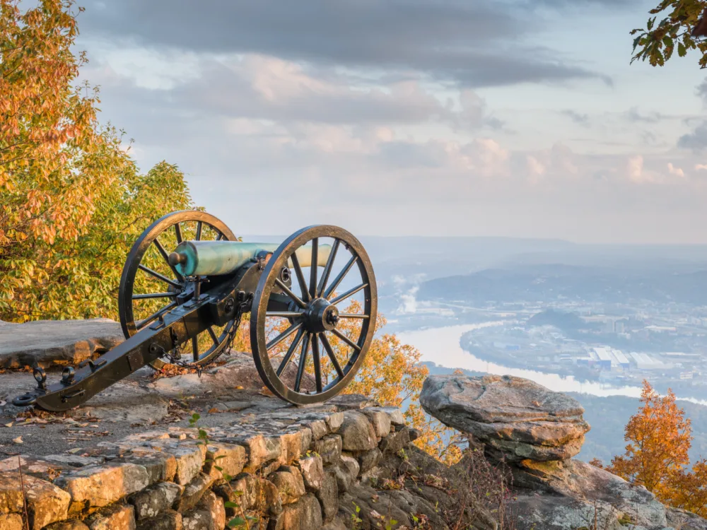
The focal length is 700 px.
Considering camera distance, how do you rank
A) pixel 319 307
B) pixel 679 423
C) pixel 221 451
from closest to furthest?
1. pixel 221 451
2. pixel 319 307
3. pixel 679 423

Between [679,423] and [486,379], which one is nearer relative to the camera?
[486,379]

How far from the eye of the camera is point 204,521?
4227 mm

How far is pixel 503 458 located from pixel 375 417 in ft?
10.7

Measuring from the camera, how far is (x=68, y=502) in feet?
11.3

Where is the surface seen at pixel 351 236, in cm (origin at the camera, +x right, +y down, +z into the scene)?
(-2, -27, 659)

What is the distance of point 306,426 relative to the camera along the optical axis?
219 inches

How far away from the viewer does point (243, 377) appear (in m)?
7.43

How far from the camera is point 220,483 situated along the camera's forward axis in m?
4.54

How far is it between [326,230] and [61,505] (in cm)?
349

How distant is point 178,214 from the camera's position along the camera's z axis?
6984 millimetres

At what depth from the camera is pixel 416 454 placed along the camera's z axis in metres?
7.17

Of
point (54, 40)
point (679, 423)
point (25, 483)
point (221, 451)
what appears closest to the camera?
point (25, 483)

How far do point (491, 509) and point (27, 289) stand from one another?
12.0 metres

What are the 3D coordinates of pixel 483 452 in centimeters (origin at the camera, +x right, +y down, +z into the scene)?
(177, 254, 942)

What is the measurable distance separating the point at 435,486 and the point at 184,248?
11.0 feet

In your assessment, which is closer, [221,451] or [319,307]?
[221,451]

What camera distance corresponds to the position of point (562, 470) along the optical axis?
980cm

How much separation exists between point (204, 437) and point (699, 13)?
422cm

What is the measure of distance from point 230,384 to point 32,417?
2.26 meters

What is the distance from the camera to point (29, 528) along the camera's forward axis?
3.27m

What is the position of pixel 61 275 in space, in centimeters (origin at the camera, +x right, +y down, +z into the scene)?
(-661, 23, 1572)
